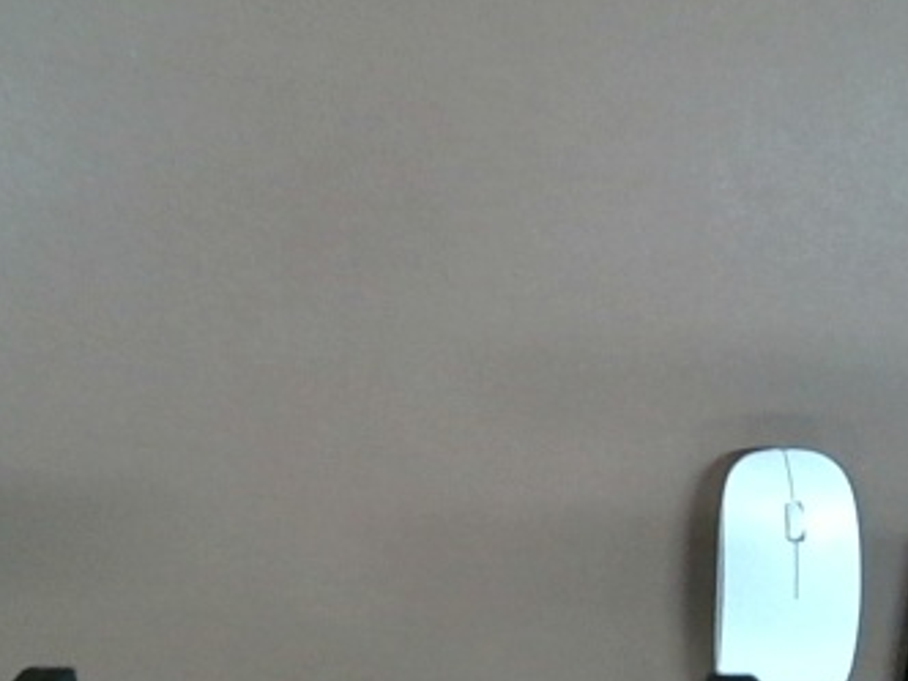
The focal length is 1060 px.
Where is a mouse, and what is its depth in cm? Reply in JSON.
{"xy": [789, 581], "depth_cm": 41.4}
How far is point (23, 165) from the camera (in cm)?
39.2
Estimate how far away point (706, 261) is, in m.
0.427
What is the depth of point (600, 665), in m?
0.436
